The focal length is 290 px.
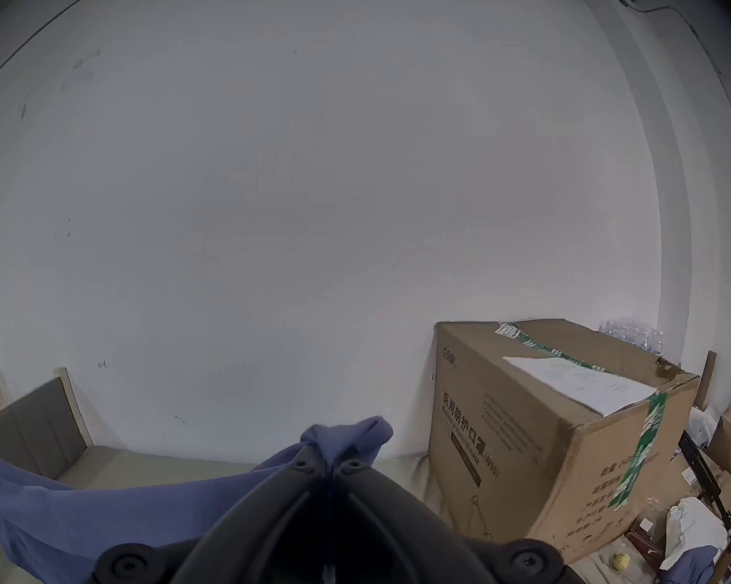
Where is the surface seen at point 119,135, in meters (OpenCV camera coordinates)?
(-0.855, -0.622, 0.686)

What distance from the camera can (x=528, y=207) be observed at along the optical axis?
2.981 ft

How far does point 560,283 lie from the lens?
96.0 cm

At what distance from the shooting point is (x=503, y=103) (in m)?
0.859

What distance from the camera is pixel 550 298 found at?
3.151ft

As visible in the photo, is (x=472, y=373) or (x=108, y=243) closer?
(x=472, y=373)

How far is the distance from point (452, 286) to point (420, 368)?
0.284 meters

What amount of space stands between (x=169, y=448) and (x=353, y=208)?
1.129 m

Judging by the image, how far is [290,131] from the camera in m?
0.783

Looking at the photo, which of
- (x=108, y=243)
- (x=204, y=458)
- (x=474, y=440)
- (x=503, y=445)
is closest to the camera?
(x=503, y=445)

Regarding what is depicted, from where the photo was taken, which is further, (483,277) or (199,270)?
(483,277)

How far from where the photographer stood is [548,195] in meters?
0.917

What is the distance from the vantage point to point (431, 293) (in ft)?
2.932

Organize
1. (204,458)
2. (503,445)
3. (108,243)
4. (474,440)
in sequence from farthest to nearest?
(204,458), (108,243), (474,440), (503,445)

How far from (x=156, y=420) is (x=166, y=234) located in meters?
0.705

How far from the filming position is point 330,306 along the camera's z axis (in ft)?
2.811

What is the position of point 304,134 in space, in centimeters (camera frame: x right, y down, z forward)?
(-17.2, -48.8, 79.0)

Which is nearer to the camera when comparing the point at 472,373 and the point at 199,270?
the point at 472,373

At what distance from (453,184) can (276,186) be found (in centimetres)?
54.4

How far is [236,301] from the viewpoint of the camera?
32.16 inches

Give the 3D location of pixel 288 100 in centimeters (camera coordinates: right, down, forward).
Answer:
(-21.9, -62.2, 77.0)

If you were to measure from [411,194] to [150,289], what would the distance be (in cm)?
89.7

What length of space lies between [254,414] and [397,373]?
50.9cm
